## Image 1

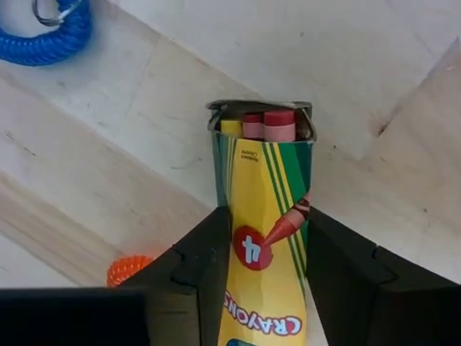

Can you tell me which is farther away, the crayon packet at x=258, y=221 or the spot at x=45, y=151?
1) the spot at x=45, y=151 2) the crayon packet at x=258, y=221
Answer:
1
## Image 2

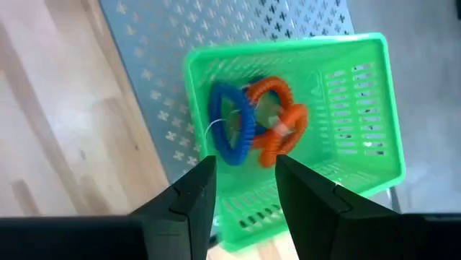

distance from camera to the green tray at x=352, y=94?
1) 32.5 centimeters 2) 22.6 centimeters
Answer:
2
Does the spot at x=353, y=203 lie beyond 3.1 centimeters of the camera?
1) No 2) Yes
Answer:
2
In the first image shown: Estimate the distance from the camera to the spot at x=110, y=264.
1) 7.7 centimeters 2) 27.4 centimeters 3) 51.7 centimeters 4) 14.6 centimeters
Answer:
4
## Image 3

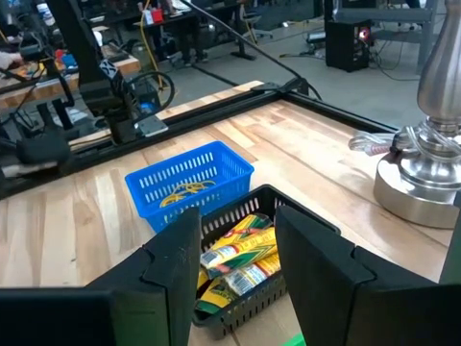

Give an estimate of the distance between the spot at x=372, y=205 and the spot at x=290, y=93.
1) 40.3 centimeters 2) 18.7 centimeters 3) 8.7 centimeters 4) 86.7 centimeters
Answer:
1
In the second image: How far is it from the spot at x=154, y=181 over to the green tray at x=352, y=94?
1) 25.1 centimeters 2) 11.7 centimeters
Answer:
1
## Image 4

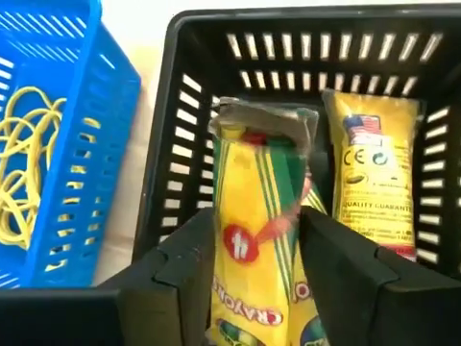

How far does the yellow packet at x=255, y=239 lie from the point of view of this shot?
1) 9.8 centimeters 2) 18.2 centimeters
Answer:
1
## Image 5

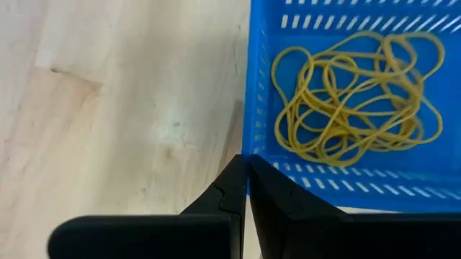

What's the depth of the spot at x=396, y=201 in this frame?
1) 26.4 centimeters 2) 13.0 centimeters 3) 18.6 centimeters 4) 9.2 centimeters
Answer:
2
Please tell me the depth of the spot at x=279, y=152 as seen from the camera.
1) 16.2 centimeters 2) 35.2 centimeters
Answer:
1
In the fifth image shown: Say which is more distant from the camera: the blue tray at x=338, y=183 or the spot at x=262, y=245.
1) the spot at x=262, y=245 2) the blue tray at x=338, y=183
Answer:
2
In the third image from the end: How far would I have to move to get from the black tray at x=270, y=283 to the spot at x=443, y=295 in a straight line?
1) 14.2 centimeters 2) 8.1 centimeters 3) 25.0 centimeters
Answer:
3
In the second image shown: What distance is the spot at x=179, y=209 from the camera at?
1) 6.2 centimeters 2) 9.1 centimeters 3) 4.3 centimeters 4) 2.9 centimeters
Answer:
1
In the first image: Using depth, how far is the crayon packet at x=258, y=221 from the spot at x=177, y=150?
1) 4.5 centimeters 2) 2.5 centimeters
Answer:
1
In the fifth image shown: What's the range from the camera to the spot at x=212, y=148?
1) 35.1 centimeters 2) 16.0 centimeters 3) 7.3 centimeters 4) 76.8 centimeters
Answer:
2
